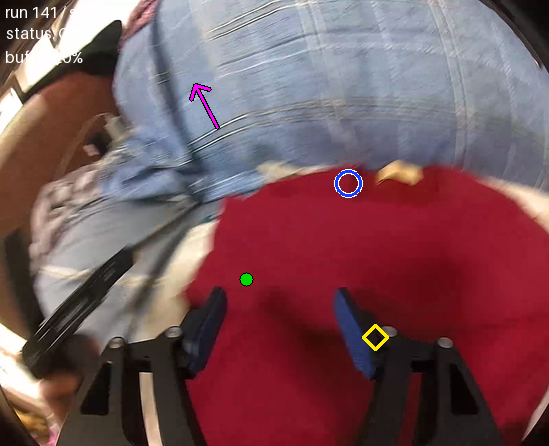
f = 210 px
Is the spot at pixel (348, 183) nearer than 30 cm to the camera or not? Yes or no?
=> Yes.
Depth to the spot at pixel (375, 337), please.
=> 7.0 cm.
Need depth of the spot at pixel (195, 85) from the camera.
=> 24.7 cm.
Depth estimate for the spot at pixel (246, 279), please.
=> 19.5 cm.
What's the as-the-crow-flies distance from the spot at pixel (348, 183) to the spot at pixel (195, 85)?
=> 26.9 cm.
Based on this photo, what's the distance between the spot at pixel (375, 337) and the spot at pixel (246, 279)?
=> 14.2 cm.
